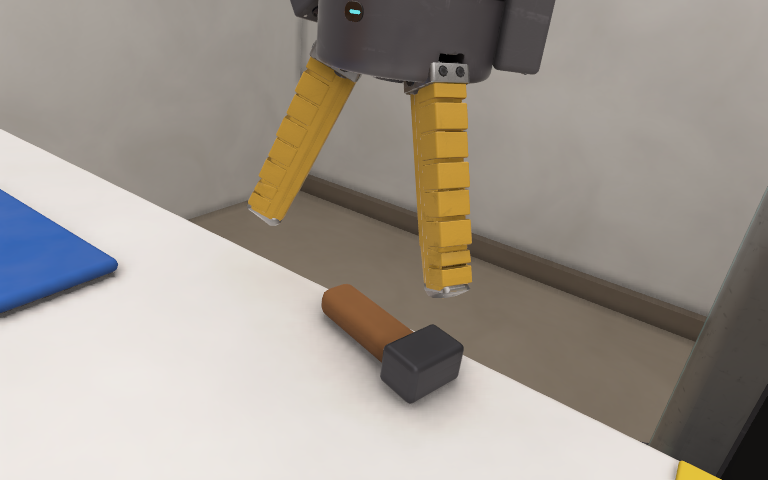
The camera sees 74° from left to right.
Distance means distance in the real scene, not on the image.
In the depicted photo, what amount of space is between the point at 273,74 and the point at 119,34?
0.700 metres

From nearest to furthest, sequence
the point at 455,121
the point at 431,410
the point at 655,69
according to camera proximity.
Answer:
the point at 455,121 → the point at 431,410 → the point at 655,69

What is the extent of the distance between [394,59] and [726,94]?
5.404 feet

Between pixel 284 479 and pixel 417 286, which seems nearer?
pixel 284 479

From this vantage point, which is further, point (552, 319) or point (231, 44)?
point (231, 44)

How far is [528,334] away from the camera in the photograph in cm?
163.7

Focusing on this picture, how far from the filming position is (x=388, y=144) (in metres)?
2.215

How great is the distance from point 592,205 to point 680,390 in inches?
44.87

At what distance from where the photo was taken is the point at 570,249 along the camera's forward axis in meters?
1.897

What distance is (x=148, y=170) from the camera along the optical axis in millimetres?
1895

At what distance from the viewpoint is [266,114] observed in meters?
2.284

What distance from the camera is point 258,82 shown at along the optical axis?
2.186 m

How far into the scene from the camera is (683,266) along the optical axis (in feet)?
5.561

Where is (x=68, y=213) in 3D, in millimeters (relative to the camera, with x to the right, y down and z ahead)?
(-296, -25, 479)

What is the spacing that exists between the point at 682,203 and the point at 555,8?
753mm

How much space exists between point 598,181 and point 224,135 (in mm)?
1470

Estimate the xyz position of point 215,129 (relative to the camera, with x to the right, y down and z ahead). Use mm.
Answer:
(-686, -450, 2083)

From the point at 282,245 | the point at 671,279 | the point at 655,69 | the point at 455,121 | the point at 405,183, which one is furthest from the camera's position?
the point at 405,183

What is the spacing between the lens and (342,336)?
35.6 centimetres

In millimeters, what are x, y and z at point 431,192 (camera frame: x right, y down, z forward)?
(21, -21, 231)

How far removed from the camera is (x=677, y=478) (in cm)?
27.1

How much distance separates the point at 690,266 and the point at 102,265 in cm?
178.3
